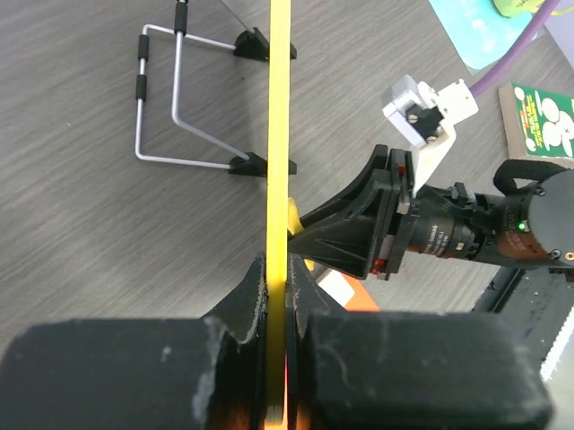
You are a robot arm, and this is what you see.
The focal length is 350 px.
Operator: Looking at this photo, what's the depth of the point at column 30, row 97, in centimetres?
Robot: 33.0
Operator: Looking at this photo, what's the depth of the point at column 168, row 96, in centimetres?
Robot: 38.0
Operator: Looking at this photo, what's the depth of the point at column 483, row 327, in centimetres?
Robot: 3.4
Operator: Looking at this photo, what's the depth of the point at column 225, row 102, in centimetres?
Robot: 40.4
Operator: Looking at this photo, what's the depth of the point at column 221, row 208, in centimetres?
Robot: 38.0
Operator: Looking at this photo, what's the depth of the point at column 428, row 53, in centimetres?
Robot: 54.8
